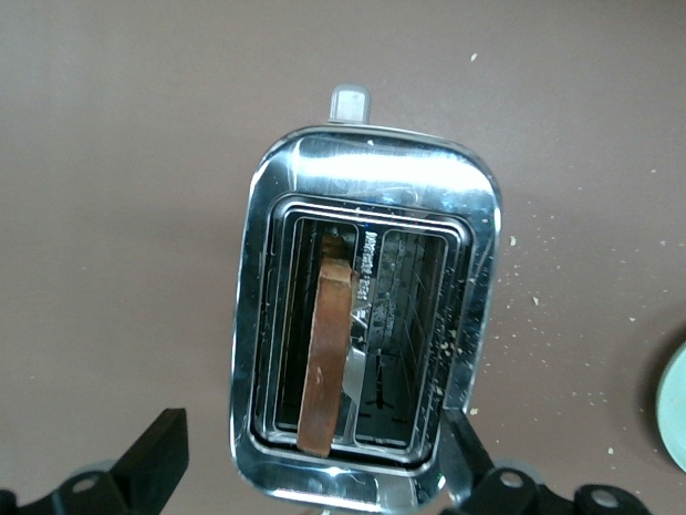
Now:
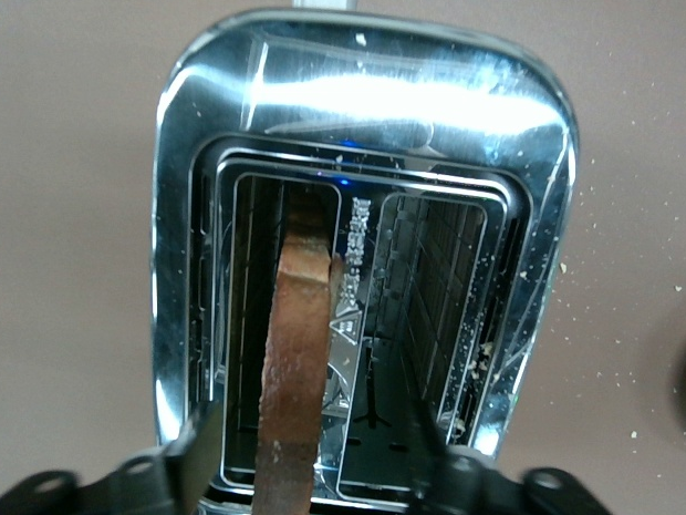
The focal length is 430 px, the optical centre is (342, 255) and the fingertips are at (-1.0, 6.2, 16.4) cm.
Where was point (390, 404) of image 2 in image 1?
[393, 395]
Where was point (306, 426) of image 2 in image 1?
[337, 364]
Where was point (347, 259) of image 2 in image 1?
[362, 270]
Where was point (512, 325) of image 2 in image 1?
[468, 314]
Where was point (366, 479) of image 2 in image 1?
[375, 435]
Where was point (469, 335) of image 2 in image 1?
[441, 321]
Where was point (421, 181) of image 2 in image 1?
[407, 222]
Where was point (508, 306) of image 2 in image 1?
[464, 301]
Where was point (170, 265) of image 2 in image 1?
[252, 273]
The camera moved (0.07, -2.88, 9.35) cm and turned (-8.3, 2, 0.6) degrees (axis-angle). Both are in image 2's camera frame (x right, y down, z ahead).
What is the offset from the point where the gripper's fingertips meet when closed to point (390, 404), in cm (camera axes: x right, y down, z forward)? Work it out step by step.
Same point in image 1: (393, 395)
Lens distortion: small
With the camera's turn undone = (393, 395) rotated by (8.3, -2, -0.6) degrees = (377, 328)
Parallax in y = 328 − 404 = -76 px
Pixels from centre = 328 − 255 = 73 px
Depth = (focal length × move down − pixels from centre × move ahead) / parallax = (430 × (-2.88) − 73 × 9.35) / (-76) = (-1238.4 − 682.55) / (-76) = -1920.95 / (-76) = 25.3 cm
Right of the camera = (x − centre x) × depth / focal length = (390 − 342) × 25.3 / 430 = 2.8 cm
Down from the camera = (y − centre y) × depth / focal length = (404 − 255) × 25.3 / 430 = 8.8 cm
From the fingertips = (right, down, depth) − fingertips = (2.8, 8.8, 25.3) − (-1.0, 6.2, 16.4) = (3.8, 2.6, 8.9) cm
Is that point where the fingertips would close? no
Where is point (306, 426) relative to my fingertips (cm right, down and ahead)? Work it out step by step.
Same point in image 1: (337, 364)
Lens distortion: small
With the camera's turn undone = (337, 364) rotated by (8.3, -2, -0.6) degrees = (323, 300)
Parallax in y = 300 − 426 = -126 px
Pixels from centre = 300 − 255 = 45 px
Depth = (focal length × move down − pixels from centre × move ahead) / parallax = (430 × (-2.88) − 45 × 9.35) / (-126) = (-1238.4 − 420.75) / (-126) = -1659.15 / (-126) = 13.2 cm
Right of the camera = (x − centre x) × depth / focal length = (306 − 342) × 13.2 / 430 = -1.1 cm
Down from the camera = (y − centre y) × depth / focal length = (426 − 255) × 13.2 / 430 = 5.2 cm
From the fingertips = (right, down, depth) − fingertips = (-1.1, 5.2, 13.2) − (-1.0, 6.2, 16.4) = (-0.1, -1.0, -3.2) cm
Is that point where the fingertips would close? maybe
